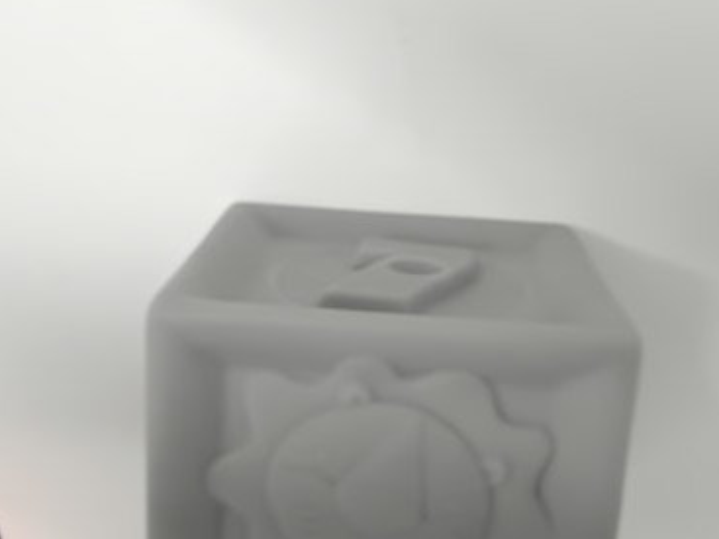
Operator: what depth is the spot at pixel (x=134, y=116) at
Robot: Depth: 0.154 metres.
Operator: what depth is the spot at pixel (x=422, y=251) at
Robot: Depth: 0.140 metres.
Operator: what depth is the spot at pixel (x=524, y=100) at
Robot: Depth: 0.150 metres.
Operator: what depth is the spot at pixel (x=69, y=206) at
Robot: Depth: 0.159 metres.
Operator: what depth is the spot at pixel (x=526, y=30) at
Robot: Depth: 0.147 metres.
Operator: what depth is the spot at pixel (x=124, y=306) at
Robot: Depth: 0.162 metres.
